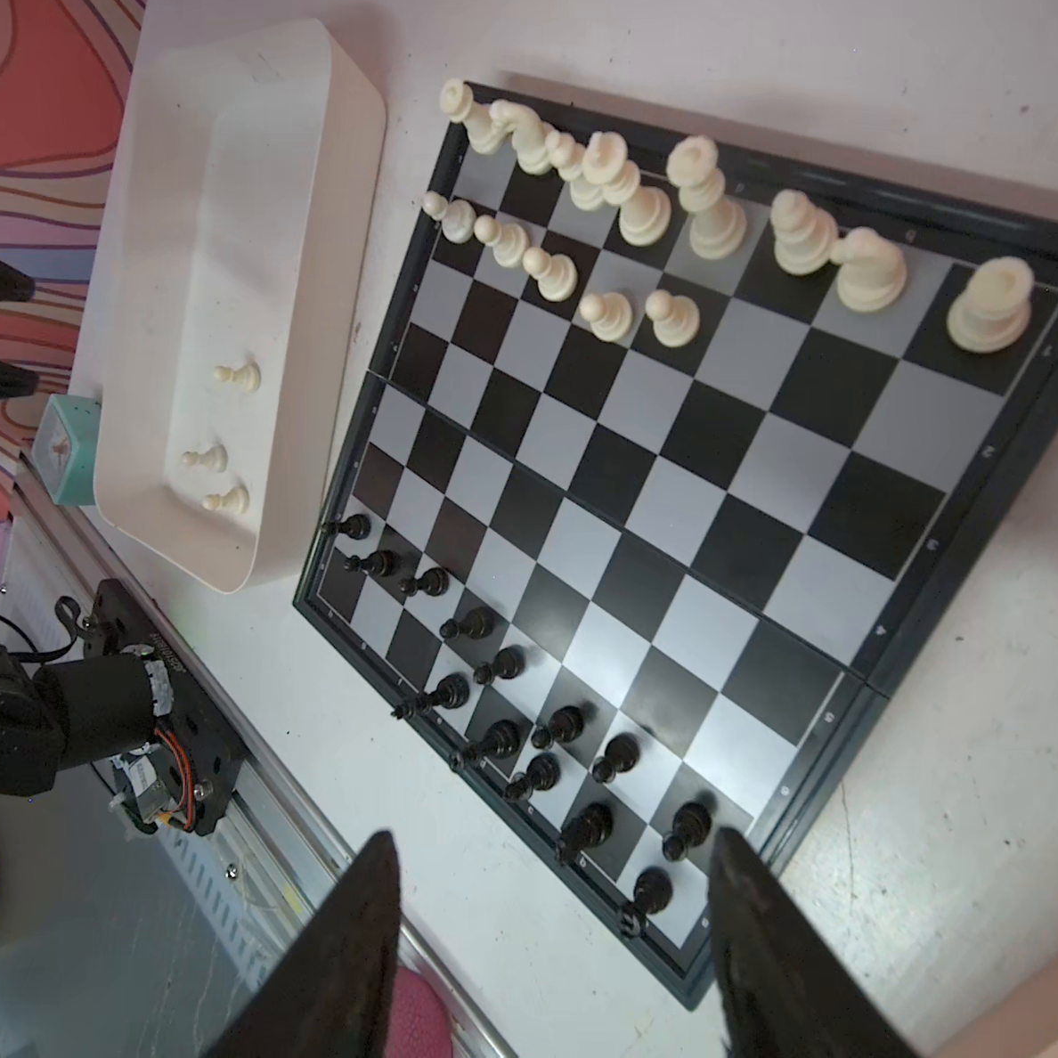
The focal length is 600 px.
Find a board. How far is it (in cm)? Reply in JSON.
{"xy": [716, 517], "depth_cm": 20.1}
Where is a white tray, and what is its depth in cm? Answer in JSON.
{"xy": [259, 113], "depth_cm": 36.6}
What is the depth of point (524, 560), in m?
0.242
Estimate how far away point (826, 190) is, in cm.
18.3
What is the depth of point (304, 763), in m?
0.348
